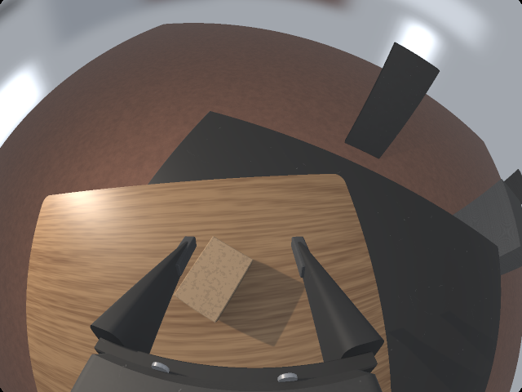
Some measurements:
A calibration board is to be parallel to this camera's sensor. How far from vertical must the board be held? 60 degrees.
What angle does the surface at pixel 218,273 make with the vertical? 90 degrees.
